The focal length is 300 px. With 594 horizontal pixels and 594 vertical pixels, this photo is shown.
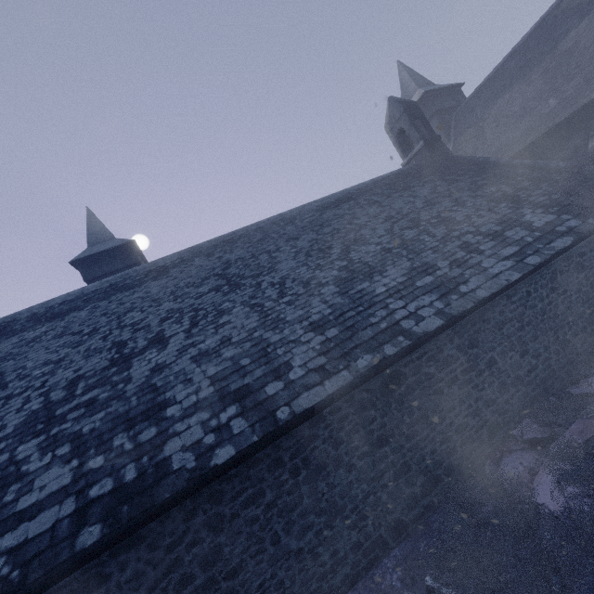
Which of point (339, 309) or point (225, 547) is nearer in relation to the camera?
point (225, 547)

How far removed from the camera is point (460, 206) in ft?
35.5

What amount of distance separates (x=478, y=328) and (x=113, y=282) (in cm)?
1168

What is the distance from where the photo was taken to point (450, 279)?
7539mm

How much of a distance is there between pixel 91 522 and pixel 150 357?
3352mm

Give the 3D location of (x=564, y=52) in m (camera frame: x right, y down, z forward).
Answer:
(13.59, -12.42, 15.08)

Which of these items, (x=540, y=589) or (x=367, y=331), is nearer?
(x=540, y=589)

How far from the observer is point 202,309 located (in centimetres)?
840

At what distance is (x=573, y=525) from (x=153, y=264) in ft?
41.6

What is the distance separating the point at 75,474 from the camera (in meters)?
5.00

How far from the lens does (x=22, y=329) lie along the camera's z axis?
31.7 ft

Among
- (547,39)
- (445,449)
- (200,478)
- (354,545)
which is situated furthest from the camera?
(547,39)

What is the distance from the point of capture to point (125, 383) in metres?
6.54

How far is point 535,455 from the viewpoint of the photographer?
211 inches

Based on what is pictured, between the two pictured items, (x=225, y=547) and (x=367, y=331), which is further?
(x=367, y=331)

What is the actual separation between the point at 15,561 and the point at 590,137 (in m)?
23.0

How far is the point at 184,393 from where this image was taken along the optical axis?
6023 mm

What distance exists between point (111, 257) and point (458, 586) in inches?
959

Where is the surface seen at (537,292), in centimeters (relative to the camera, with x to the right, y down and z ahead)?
(607, -11, 748)

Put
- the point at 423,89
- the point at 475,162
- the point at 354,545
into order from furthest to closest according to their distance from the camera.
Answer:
the point at 423,89
the point at 475,162
the point at 354,545

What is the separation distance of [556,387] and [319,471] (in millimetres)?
6009

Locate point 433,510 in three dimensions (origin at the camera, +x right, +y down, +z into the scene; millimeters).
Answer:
(2573, 4021, 5582)

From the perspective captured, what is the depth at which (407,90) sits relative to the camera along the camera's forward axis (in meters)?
24.9
